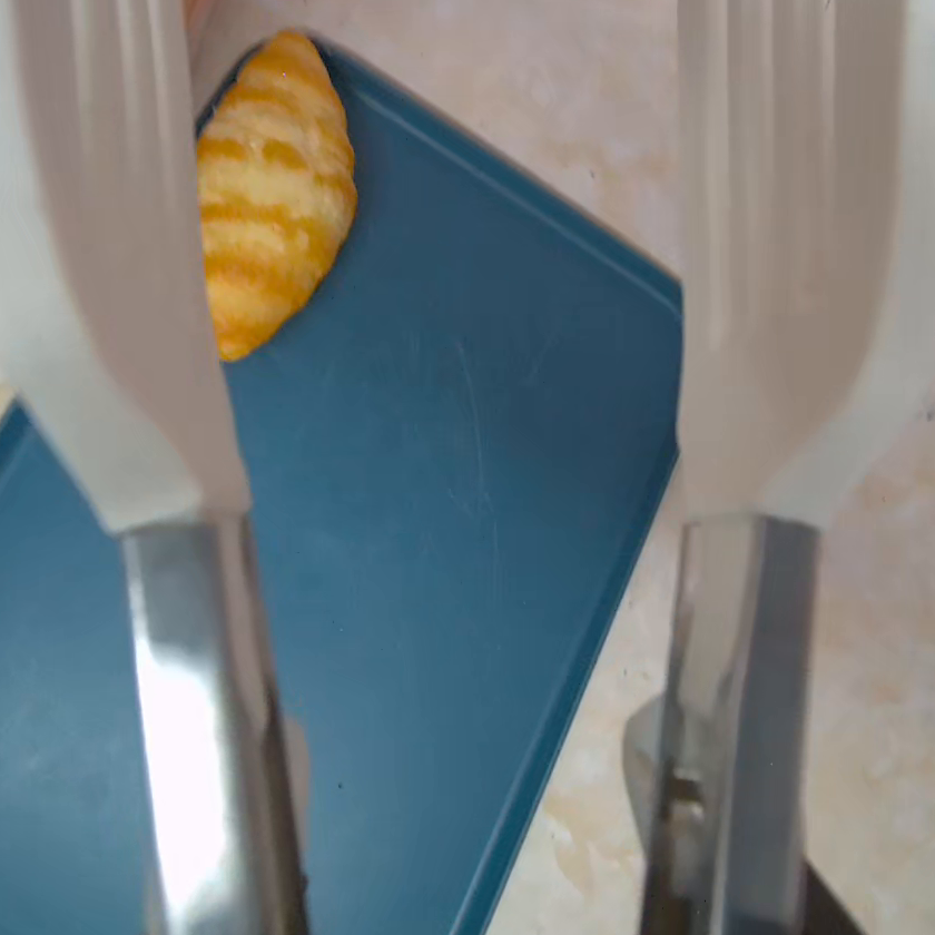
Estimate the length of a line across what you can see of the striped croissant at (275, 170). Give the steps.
Real span ≈ 11.3 cm
Edge pixels: (265, 44), (287, 318)
Apparent span = √((287 - 265)² + (318 - 44)²) = 275 px
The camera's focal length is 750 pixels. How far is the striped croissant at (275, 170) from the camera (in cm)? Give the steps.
Distance = focal length · real span / apparent span = 750 · 11.3 / 275 = 30.8 cm
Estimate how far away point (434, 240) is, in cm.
36.2
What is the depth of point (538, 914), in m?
0.342
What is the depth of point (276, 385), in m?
0.333
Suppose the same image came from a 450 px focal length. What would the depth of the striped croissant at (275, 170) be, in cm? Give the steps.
Distance = focal length · real span / apparent span = 450 · 11.3 / 275 = 18.5 cm
